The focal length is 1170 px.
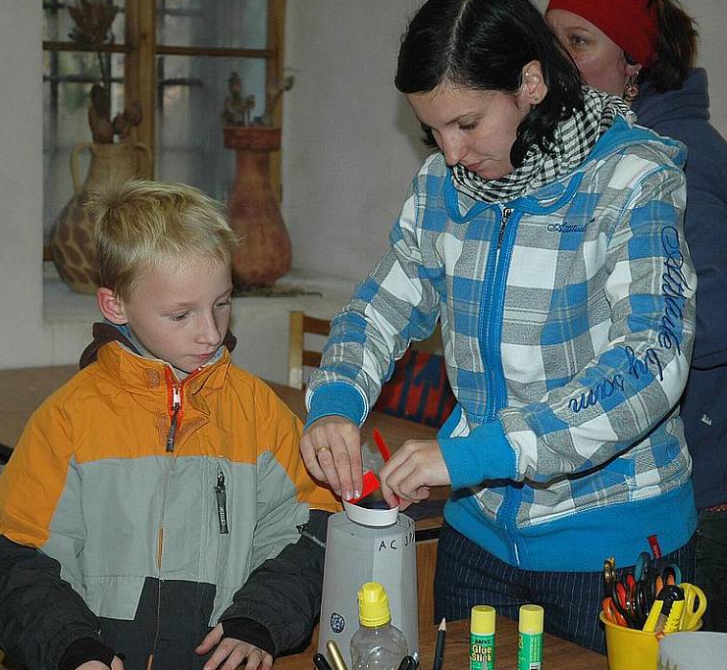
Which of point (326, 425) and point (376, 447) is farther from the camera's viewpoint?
point (376, 447)

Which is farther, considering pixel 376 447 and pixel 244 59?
pixel 244 59

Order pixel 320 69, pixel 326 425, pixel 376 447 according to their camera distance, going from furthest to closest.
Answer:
pixel 320 69
pixel 376 447
pixel 326 425

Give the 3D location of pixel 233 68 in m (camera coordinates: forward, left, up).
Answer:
(3.79, 0.42, 0.86)

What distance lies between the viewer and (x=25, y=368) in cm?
313

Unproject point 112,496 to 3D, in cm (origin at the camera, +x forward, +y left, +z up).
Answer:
(152, 33, -21)

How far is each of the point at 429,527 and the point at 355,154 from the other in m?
1.83

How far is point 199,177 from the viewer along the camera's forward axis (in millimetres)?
3807

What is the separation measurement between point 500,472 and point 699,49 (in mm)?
1838

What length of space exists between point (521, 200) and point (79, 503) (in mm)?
680

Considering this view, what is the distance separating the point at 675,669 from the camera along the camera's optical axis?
1.07 metres

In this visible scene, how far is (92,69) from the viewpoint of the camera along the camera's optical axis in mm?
3587

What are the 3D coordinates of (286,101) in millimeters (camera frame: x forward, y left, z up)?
(3912, 255, 779)

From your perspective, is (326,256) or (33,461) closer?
(33,461)

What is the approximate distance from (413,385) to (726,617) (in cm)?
113

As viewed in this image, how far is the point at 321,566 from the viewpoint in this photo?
1579 millimetres

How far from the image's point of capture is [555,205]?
1364 mm

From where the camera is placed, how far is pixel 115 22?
362 centimetres

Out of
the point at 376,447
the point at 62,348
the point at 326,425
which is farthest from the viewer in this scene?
the point at 62,348

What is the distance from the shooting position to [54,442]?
4.96ft

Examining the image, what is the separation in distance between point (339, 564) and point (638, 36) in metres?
1.03

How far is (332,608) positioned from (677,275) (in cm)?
52

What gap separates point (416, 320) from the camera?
158 centimetres
